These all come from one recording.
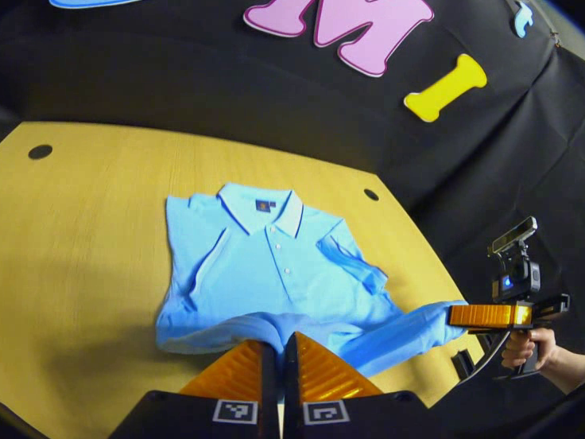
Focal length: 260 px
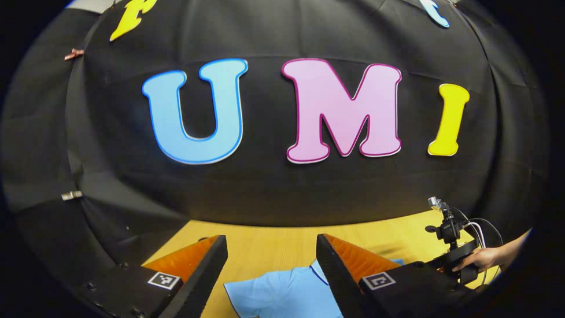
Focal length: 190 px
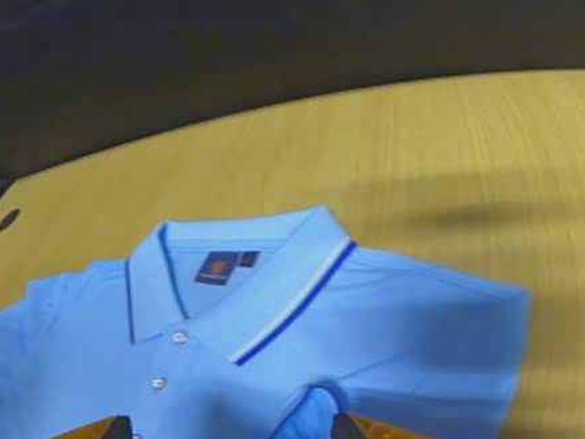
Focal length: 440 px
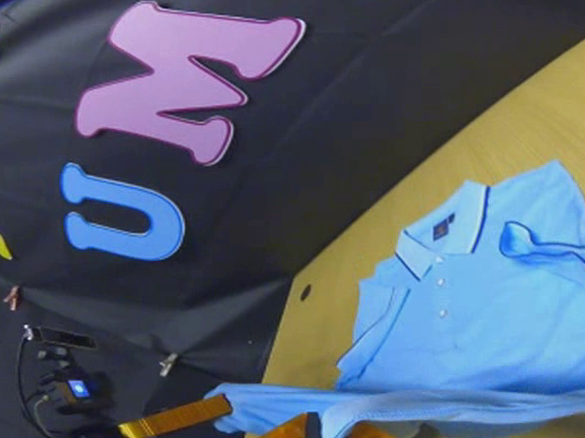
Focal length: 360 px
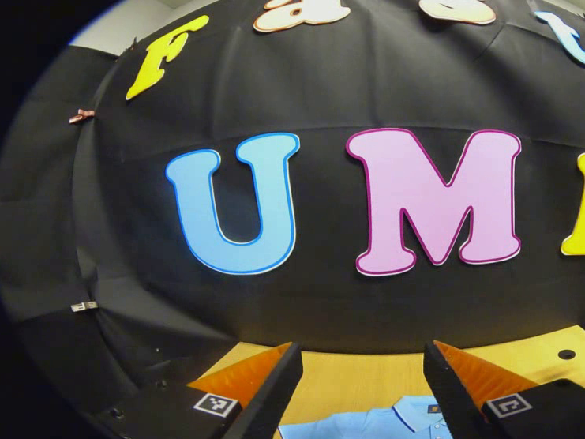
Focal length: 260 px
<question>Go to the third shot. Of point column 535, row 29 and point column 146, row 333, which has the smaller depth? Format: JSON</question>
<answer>{"estimate": "point column 146, row 333"}</answer>
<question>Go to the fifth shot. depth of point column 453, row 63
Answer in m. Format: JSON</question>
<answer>{"estimate_m": 0.32}</answer>
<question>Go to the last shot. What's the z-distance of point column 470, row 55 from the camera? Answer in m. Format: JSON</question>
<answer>{"estimate_m": 0.31}</answer>
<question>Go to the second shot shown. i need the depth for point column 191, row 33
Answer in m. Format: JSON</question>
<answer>{"estimate_m": 0.34}</answer>
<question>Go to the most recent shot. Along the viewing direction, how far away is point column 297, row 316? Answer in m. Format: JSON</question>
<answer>{"estimate_m": 0.53}</answer>
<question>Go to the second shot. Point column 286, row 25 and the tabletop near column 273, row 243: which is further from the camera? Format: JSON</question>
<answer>{"estimate": "tabletop near column 273, row 243"}</answer>
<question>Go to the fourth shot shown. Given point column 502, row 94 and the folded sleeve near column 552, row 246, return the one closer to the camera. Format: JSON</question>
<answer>{"estimate": "folded sleeve near column 552, row 246"}</answer>
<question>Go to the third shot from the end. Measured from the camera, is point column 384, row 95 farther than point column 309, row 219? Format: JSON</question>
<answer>{"estimate": true}</answer>
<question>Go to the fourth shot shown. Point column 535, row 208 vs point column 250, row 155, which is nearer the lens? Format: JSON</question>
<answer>{"estimate": "point column 535, row 208"}</answer>
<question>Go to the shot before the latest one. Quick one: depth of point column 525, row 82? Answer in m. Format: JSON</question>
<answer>{"estimate_m": 0.45}</answer>
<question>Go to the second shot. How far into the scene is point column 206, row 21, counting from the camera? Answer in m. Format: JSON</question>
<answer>{"estimate_m": 0.33}</answer>
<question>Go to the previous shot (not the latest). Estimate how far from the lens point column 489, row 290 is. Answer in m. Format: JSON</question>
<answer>{"estimate_m": 0.31}</answer>
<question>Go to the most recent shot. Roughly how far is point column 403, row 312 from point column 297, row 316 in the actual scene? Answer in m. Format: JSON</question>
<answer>{"estimate_m": 0.23}</answer>
